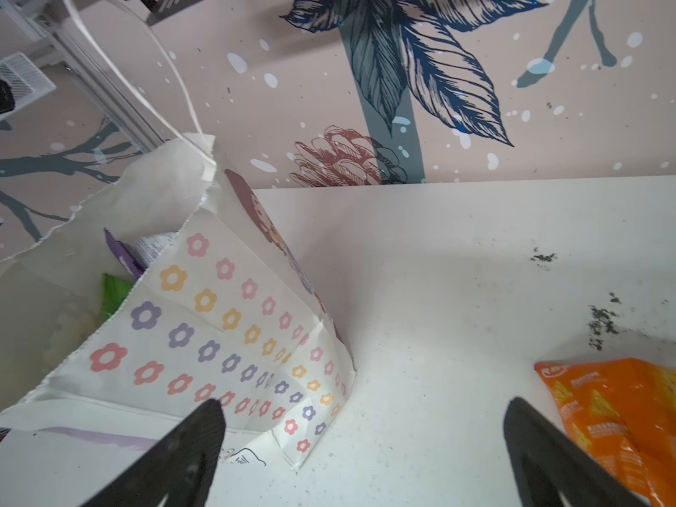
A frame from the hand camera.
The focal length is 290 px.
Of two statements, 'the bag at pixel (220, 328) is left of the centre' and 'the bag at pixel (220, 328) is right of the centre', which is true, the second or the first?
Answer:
The first
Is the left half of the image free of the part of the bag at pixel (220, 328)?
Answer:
No
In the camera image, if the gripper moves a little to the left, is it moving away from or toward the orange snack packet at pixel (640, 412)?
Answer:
Away from
